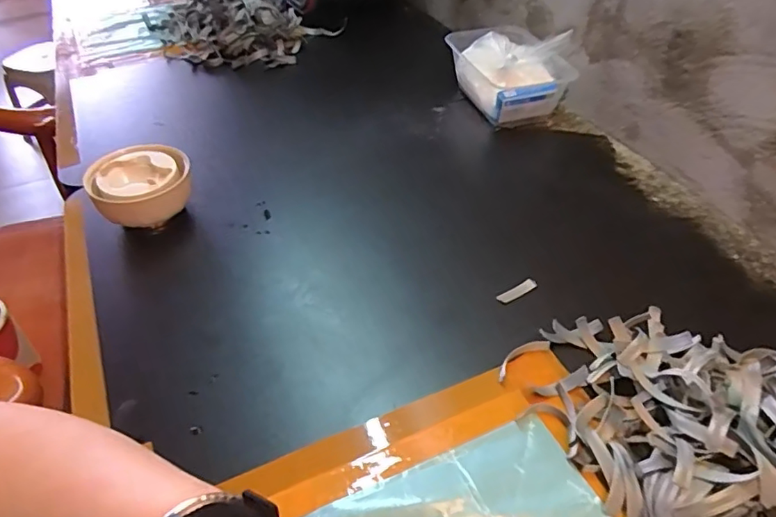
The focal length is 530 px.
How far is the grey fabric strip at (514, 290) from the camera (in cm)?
44.1
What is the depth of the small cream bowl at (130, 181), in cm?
51.0
